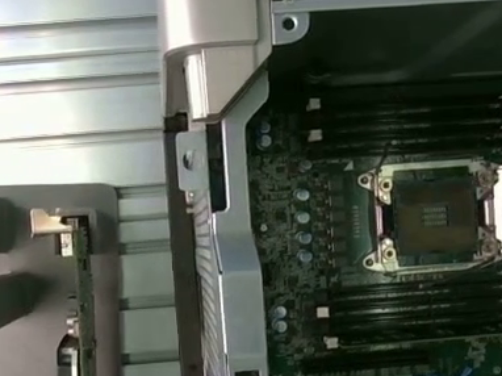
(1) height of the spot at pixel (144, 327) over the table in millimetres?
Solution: It's 0 millimeters up.
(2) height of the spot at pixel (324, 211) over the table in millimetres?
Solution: It's 18 millimeters up.
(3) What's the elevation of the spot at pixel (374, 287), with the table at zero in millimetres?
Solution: Its height is 18 millimeters.
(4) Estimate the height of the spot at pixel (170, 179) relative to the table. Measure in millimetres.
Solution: Its height is 16 millimeters.
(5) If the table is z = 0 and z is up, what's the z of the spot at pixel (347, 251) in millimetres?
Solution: Its height is 18 millimeters.
